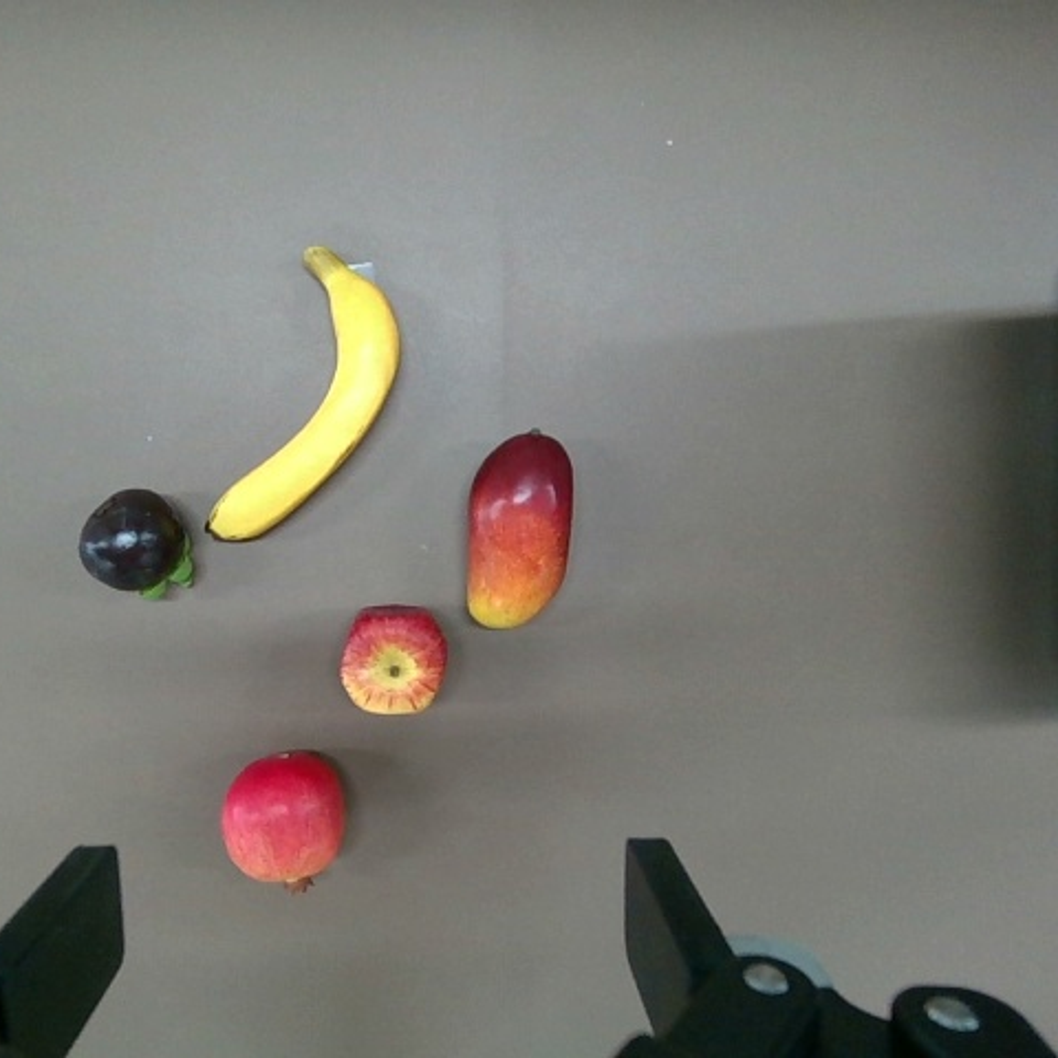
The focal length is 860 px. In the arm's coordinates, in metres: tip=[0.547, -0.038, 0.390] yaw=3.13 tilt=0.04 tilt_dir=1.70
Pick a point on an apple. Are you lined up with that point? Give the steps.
Apple: pixel (393, 655)
Spot straight below the gripper: (414, 559)
Offset right in the image ~ -0.012 m
Offset up in the image ~ -0.048 m
Image right, in the arm's axes = (cos(yaw), sin(yaw)) = (cos(3.13), sin(3.13)) = (-1.000, 0.012)
Image up, in the arm's axes = (-sin(yaw), cos(yaw)) = (-0.012, -1.000)
Move = offset right * image right + offset up * image up = -0.012 * (-1.000, 0.012) + (-0.048) * (-0.012, -1.000) = (0.013, 0.048) m
Target = tip + move = (0.547, -0.038) + (0.013, 0.048) = (0.560, 0.010) m
Distance to move = sqrt(0.013**2 + 0.048**2) = 0.050 m
Lined up (within 0.02 m)? 0.050 >= 0.02, so no
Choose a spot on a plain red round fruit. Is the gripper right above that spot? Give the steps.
Plain red round fruit: pixel (285, 805)
Spot straight below the gripper: (414, 559)
Offset right in the image ~ -0.079 m
Offset up in the image ~ -0.139 m
Image right, in the arm's axes = (cos(yaw), sin(yaw)) = (cos(3.13), sin(3.13)) = (-1.000, 0.012)
Image up, in the arm's axes = (-sin(yaw), cos(yaw)) = (-0.012, -1.000)
Move = offset right * image right + offset up * image up = -0.079 * (-1.000, 0.012) + (-0.139) * (-0.012, -1.000) = (0.081, 0.138) m
Target = tip + move = (0.547, -0.038) + (0.081, 0.138) = (0.628, 0.100) m
Distance to move = sqrt(0.081**2 + 0.138**2) = 0.160 m
Lined up (within 0.02 m)? 0.160 >= 0.02, so no
